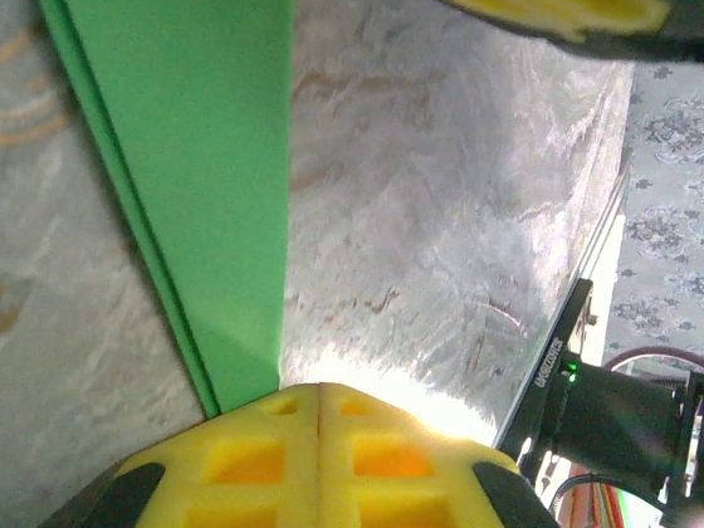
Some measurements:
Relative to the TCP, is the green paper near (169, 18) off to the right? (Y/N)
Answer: N
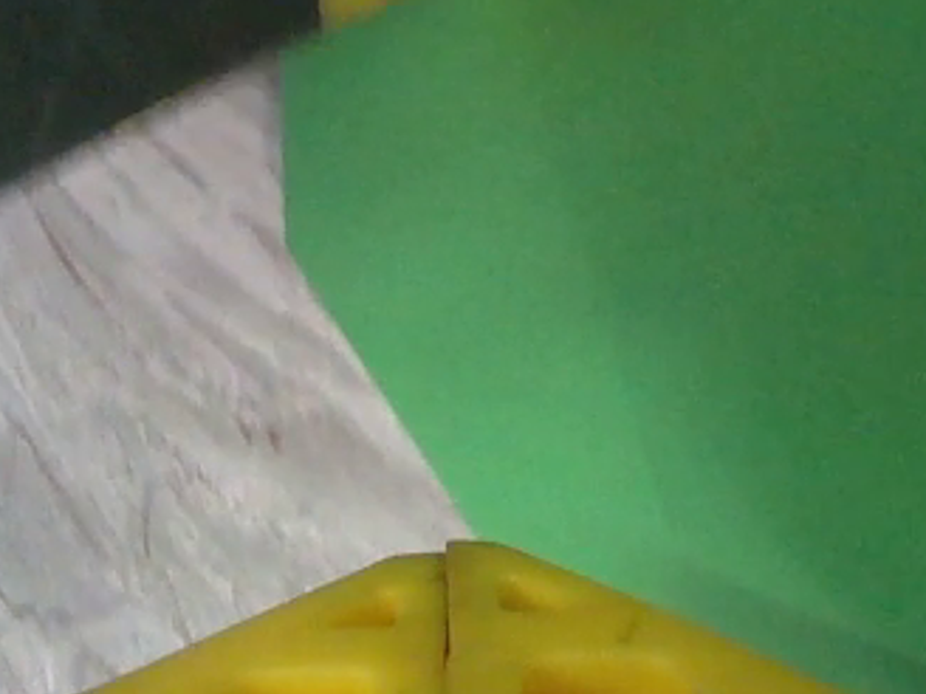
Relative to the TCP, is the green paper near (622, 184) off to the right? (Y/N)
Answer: Y
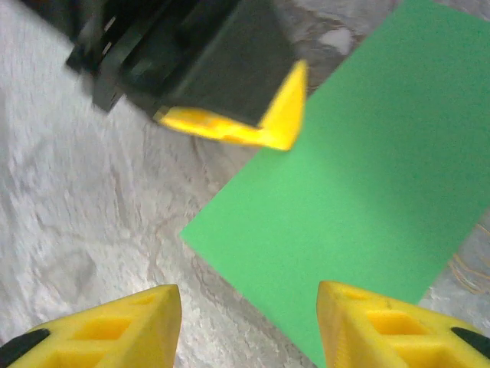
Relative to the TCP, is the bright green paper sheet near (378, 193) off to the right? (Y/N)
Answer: Y
